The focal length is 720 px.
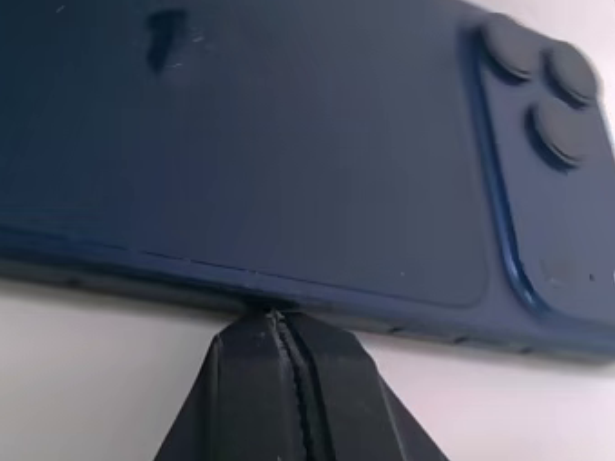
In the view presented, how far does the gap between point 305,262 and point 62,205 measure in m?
0.035

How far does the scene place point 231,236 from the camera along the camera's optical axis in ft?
0.316

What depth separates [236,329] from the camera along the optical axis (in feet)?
0.286

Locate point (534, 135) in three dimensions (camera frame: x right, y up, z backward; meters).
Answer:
(0.043, 0.018, -0.148)

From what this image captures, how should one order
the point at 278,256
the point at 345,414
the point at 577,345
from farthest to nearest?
the point at 577,345
the point at 278,256
the point at 345,414

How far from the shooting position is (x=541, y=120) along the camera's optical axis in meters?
0.147

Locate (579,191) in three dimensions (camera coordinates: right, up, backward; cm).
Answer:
(5.2, 0.7, -14.7)

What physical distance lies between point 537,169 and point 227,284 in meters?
0.076

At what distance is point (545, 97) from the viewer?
15.6 cm

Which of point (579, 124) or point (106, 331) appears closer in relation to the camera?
point (106, 331)

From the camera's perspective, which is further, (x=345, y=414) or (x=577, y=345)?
(x=577, y=345)

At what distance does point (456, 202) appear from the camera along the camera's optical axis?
0.421 feet

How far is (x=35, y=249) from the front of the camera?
0.269ft

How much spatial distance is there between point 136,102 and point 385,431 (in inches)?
2.21

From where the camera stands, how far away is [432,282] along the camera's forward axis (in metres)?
0.116

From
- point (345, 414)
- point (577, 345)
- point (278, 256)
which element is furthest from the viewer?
point (577, 345)

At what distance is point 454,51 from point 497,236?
0.133 ft

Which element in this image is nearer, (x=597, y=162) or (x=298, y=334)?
(x=298, y=334)

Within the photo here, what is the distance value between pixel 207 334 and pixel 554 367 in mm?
75

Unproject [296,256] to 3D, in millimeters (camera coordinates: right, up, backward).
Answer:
(-2, -4, -101)

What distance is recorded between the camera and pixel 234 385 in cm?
7.1

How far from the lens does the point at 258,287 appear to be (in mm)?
95
